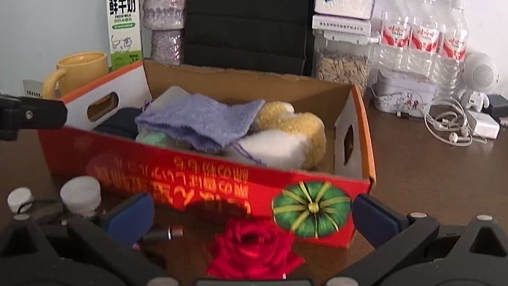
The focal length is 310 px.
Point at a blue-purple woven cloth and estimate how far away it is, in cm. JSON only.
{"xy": [197, 120], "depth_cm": 28.0}
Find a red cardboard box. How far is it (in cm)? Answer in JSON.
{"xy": [199, 183], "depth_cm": 23.1}
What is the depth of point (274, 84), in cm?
42.1
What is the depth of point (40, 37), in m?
0.94
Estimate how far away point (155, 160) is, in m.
0.23
